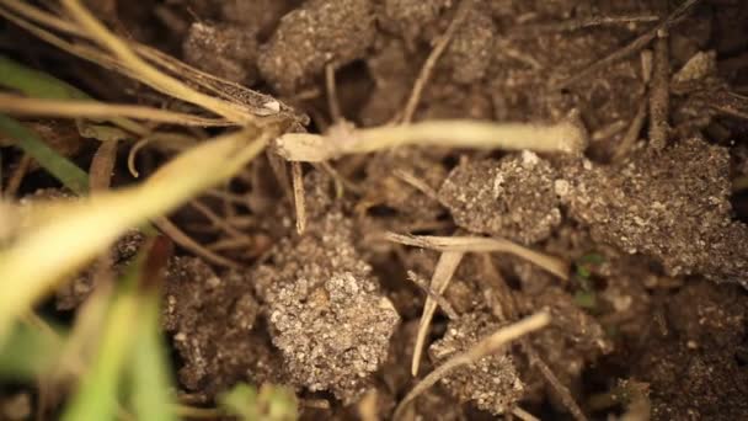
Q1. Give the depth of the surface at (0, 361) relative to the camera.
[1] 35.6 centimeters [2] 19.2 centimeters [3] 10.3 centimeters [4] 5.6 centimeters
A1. [3]

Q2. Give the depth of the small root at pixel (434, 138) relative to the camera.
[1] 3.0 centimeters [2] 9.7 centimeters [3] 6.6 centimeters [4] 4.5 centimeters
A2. [2]

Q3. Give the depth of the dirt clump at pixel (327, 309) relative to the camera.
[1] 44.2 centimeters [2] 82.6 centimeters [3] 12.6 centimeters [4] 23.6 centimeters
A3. [3]

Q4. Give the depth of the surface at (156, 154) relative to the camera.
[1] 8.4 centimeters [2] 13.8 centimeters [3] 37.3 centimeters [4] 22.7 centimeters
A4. [2]

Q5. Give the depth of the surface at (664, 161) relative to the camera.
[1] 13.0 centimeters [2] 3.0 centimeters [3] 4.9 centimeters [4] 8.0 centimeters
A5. [1]

